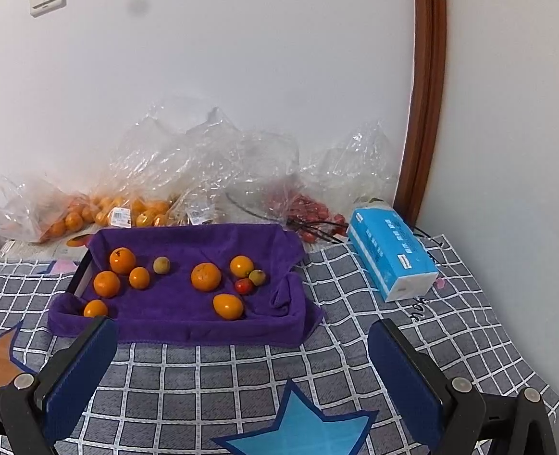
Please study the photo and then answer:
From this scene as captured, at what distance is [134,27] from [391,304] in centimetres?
65.0

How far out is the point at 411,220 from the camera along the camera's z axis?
2.309ft

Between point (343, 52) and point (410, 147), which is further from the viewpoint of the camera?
point (410, 147)

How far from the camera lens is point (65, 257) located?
43.5cm

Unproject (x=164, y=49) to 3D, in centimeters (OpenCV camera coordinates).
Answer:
(-20.6, -33.9, 45.6)

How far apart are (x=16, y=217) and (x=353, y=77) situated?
2.353 feet

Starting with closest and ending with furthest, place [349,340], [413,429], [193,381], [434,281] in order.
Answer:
[413,429] < [193,381] < [349,340] < [434,281]

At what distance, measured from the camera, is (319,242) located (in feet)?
1.676

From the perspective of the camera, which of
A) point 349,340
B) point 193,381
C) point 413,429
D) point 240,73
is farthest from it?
point 240,73

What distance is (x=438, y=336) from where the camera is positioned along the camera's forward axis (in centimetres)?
34.5

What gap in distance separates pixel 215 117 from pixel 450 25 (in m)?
0.548

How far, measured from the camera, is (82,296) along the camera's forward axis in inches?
14.23

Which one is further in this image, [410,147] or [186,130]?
[410,147]

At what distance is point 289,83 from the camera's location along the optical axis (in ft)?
1.773

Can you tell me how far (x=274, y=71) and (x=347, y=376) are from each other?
0.525 metres

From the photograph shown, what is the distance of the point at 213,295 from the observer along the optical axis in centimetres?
39.8

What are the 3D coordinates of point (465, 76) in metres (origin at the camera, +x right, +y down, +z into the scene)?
(0.381, -0.297, 0.449)

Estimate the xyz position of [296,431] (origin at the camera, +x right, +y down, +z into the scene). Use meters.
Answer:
(0.024, 0.203, 0.247)

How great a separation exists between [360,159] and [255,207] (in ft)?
0.737

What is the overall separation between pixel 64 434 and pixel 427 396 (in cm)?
10.2

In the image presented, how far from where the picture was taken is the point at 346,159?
1.835 feet

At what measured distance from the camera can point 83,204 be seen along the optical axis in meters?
0.534
